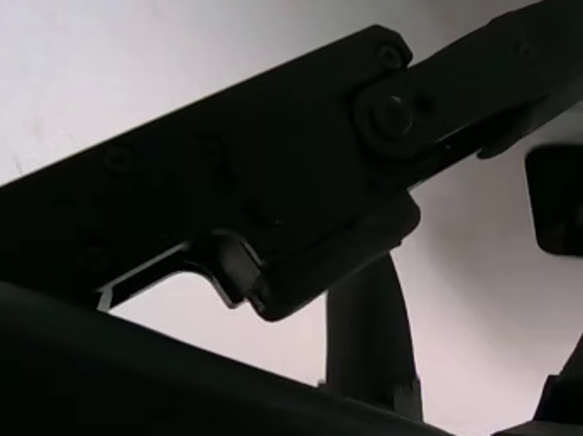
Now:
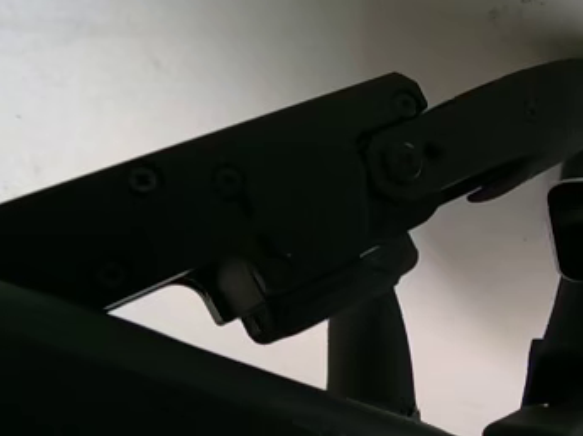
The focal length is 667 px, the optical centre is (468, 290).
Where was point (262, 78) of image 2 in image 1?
[261, 33]
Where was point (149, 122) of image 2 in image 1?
[150, 73]
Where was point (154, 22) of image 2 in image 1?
out of view
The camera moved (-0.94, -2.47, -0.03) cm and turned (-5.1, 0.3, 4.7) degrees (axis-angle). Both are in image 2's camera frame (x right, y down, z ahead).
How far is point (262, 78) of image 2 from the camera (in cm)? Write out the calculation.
Match in image 1: (261, 33)
Lens distortion: small
Without the rotation = (261, 33) rotated by (5.1, -0.3, -4.7) degrees = (225, -19)
Shift in y = -19 − 78 = -97 px
Pixels from centre = -19 − 290 = -309 px
Depth = (focal length × move down − pixels from centre × move ahead) ÷ shift = (667 × (-2.47) − (-309) × (-0.03)) ÷ (-97) = (-1647.49 − 9.27) ÷ (-97) = -1656.76 ÷ (-97) = 17.1 cm
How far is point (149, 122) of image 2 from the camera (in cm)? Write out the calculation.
Match in image 1: (150, 73)
Lens distortion: small
Without the rotation = (150, 73) rotated by (5.1, -0.3, -4.7) degrees = (116, 33)
Shift in y = 33 − 122 = -89 px
Pixels from centre = 33 − 290 = -257 px
Depth = (focal length × move down − pixels from centre × move ahead) ÷ shift = (667 × (-2.47) − (-257) × (-0.03)) ÷ (-89) = (-1647.49 − 7.71) ÷ (-89) = -1655.2 ÷ (-89) = 18.6 cm
